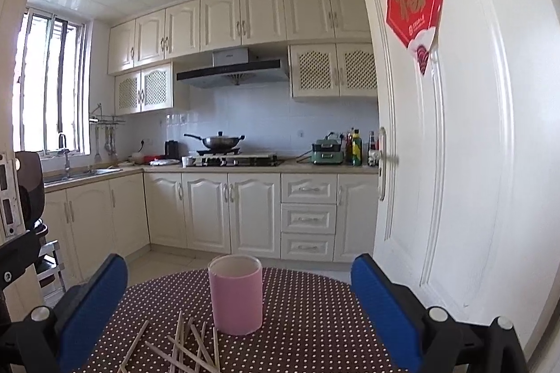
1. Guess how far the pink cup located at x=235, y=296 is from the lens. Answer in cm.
36.7 cm.
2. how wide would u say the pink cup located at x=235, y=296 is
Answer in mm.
77 mm.
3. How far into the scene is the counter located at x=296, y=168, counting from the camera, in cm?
189.1 cm.
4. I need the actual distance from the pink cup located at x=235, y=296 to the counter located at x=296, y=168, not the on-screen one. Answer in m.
1.591 m.
